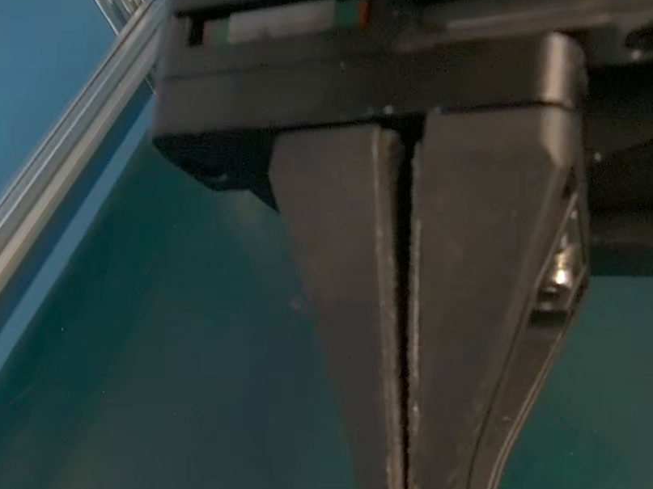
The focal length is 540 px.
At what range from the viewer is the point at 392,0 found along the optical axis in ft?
0.290

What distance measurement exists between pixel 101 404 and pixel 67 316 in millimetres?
119

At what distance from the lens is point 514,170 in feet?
0.241

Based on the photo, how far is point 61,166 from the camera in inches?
22.83

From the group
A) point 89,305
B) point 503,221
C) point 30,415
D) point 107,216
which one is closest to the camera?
point 503,221

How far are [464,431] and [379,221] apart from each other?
0.106 feet

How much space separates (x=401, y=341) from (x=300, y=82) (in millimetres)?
41

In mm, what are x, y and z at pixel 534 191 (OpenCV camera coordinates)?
(28, -7, 72)

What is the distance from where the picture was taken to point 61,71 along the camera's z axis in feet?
2.072

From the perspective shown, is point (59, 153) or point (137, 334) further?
point (59, 153)

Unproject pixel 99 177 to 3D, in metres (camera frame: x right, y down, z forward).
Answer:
(-0.219, -0.055, 0.632)

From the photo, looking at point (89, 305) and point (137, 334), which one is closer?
point (137, 334)

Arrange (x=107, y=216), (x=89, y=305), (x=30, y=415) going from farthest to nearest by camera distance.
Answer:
(x=107, y=216) → (x=89, y=305) → (x=30, y=415)

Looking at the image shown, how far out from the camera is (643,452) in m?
0.287

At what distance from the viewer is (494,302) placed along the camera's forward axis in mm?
74

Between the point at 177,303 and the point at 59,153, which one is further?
the point at 59,153

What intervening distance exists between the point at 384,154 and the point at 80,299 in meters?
0.540

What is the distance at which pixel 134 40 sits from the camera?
0.664 m

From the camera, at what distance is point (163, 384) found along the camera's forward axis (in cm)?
46.1

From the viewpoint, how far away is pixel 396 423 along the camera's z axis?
81mm

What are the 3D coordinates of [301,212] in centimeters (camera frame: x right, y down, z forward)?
(-0.3, -0.4, 9.1)

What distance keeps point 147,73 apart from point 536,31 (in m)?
0.629

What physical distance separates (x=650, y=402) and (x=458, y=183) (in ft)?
1.019
